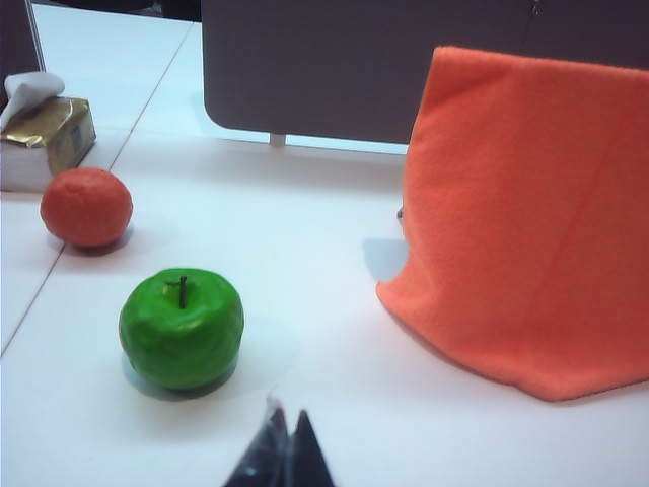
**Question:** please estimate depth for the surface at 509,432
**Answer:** 0.334m

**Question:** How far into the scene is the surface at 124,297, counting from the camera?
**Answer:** 0.391m

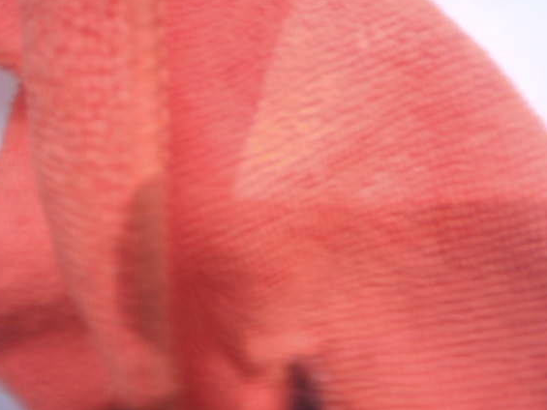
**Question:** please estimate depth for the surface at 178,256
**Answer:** 0.094m

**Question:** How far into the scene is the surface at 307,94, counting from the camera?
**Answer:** 0.091m

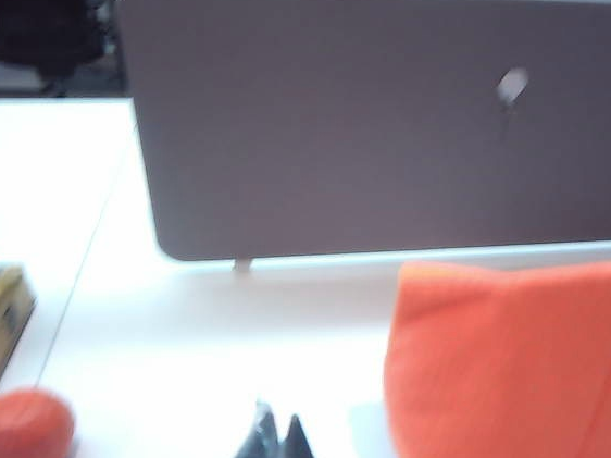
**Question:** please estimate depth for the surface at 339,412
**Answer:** 0.467m

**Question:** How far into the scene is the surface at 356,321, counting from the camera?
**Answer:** 0.580m

